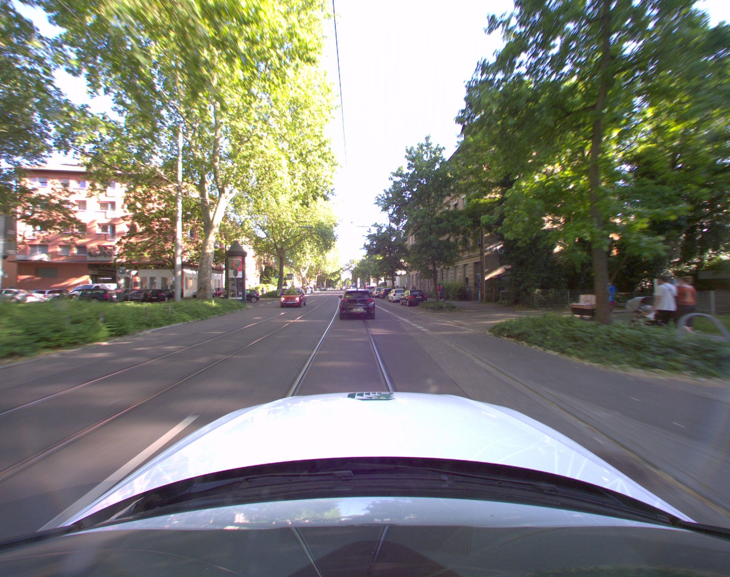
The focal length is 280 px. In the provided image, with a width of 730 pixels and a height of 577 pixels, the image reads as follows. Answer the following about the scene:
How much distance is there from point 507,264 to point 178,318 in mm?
19968

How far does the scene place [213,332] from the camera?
10.1 m

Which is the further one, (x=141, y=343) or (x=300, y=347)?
(x=141, y=343)

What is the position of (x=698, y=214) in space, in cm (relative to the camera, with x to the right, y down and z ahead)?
(2175, -477, 1812)

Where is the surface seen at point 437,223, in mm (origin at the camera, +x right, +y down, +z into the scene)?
(5597, -4938, 21556)

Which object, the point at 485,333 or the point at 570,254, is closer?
the point at 485,333

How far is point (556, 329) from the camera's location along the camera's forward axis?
7527 mm

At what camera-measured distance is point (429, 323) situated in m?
12.2

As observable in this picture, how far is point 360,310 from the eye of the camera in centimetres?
1270

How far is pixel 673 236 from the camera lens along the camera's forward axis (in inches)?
684

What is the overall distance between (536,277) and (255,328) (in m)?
16.6

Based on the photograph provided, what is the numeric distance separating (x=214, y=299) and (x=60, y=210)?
14.0 meters

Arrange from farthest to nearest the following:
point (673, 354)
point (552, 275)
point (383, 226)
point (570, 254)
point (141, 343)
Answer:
point (383, 226) > point (552, 275) > point (570, 254) > point (141, 343) > point (673, 354)

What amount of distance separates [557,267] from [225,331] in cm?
2025

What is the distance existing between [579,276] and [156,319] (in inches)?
930

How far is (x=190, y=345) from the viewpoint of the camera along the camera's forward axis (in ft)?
25.3

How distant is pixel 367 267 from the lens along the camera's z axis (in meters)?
63.8

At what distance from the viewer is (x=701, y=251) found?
1956cm

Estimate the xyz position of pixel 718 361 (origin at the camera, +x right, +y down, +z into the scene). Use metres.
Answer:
(6.23, 1.27, 4.93)

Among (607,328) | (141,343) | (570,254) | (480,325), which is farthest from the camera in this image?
(570,254)

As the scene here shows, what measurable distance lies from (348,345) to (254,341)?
9.58ft

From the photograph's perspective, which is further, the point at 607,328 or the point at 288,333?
the point at 288,333

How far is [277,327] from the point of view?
429 inches
